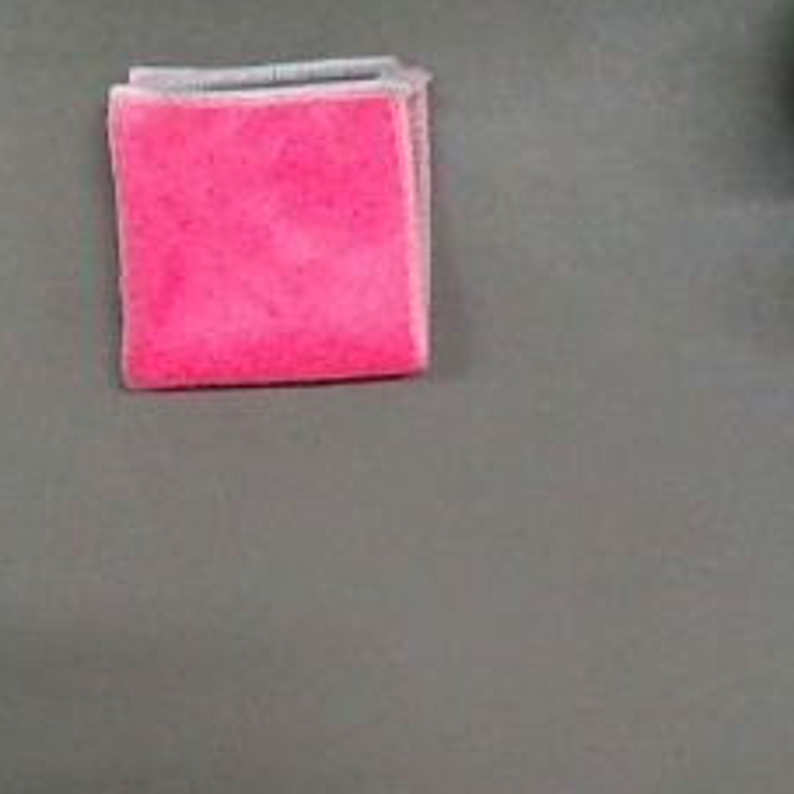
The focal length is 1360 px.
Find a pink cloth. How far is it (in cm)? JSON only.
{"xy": [271, 187], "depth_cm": 51.4}
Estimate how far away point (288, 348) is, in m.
0.53
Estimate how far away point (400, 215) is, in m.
0.52
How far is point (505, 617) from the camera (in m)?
0.57
